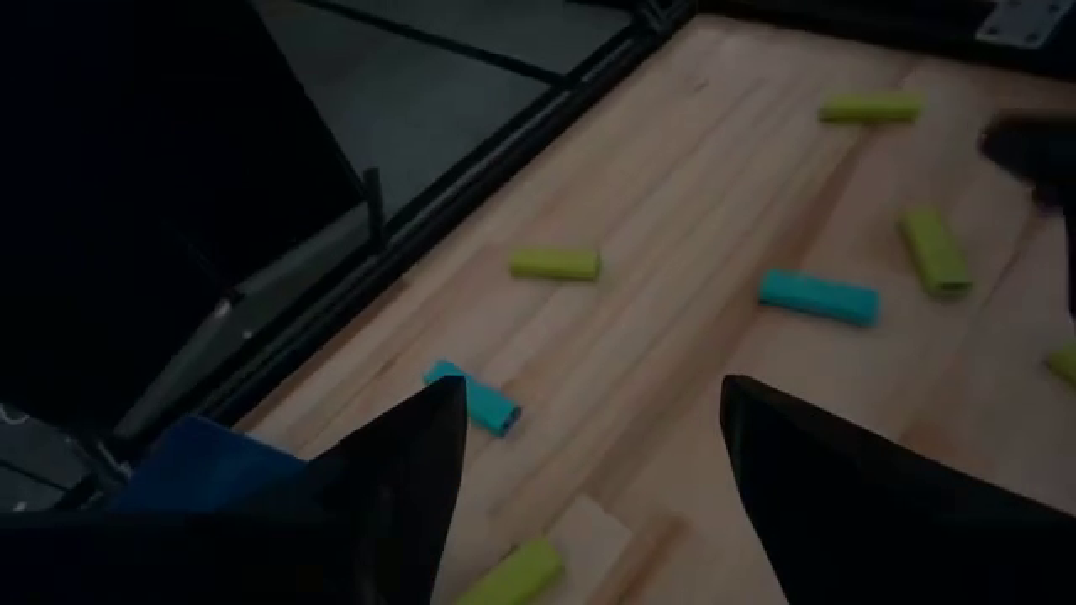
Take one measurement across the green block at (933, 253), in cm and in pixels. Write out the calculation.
True size ≈ 3.1 cm
Edge pixels: (915, 261), (957, 244)
Size in the image = √((957 - 915)² + (261 - 244)²) = 45 px
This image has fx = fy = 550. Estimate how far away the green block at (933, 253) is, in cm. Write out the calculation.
Distance = focal length × true size / size in the image = 550 × 3.1 / 45 = 37.9 cm
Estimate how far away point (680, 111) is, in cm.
55.2
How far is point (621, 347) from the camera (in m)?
0.405
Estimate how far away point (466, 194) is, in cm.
52.1
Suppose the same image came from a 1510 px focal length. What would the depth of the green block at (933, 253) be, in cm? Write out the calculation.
Distance = focal length × true size / size in the image = 1510 × 3.1 / 45 = 104.0 cm
